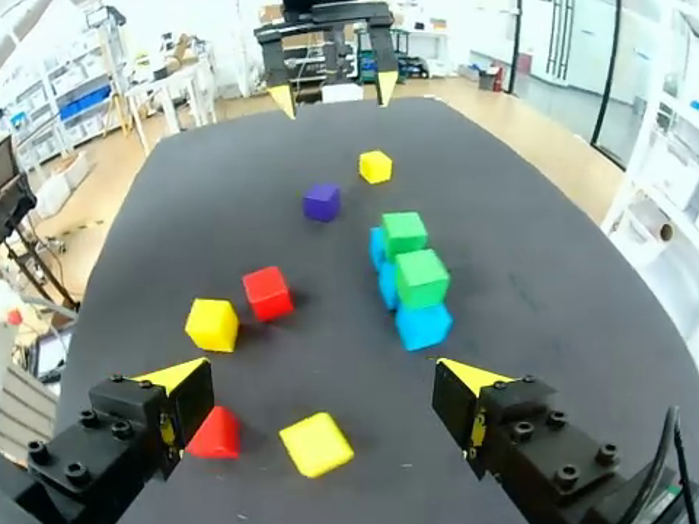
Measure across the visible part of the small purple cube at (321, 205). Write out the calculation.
Physical span ≈ 4.1 cm
Edge pixels: (321, 184), (321, 220)
Apparent span = 220 - 184 = 36 px
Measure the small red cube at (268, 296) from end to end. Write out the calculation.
Physical span ≈ 4.0 cm
Edge pixels: (260, 271), (275, 317)
Apparent span = √((275 - 260)² + (317 - 271)²) = 48 px
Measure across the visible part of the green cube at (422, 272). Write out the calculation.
Physical span ≈ 4.0 cm
Edge pixels: (421, 251), (424, 306)
Apparent span = √((424 - 421)² + (306 - 251)²) = 55 px
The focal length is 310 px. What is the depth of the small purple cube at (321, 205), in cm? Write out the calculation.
Depth = focal length × physical span / apparent span = 310 × 4.1 / 36 = 35.3 cm
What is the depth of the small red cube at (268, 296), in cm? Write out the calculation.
Depth = focal length × physical span / apparent span = 310 × 4.0 / 48 = 25.8 cm
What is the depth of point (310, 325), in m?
0.25
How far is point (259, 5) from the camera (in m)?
2.81
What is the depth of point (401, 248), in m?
0.24
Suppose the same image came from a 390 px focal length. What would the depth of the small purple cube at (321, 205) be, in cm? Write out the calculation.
Depth = focal length × physical span / apparent span = 390 × 4.1 / 36 = 44.4 cm
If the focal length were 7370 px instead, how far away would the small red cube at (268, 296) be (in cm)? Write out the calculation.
Depth = focal length × physical span / apparent span = 7370 × 4.0 / 48 = 614.2 cm
